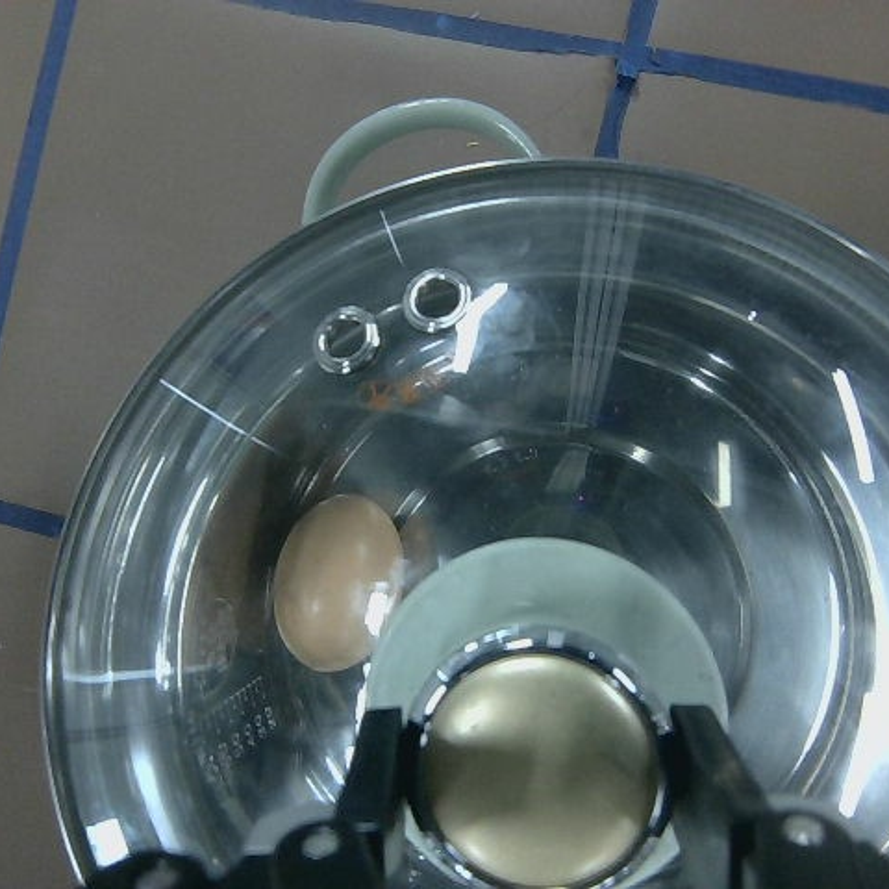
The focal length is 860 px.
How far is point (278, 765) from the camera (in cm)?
25.3
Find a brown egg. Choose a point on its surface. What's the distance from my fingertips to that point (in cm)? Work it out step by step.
Where the fingertips would meet: at (535, 760), depth ≈ 16.0 cm
Brown egg: at (338, 578), depth ≈ 26.5 cm
Forward = object depth - fingertip depth = 26.5 - 16.0 = 10.5 cm
Right of the fingertips ≈ -5.4 cm
Down from the fingertips ≈ -1.7 cm
Straight-line distance = √(forward² + right² + down²) = √(10.5² + (-5.4)² + (-1.7)²) = 11.9 cm
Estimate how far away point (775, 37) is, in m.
0.33
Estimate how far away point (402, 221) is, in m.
0.21
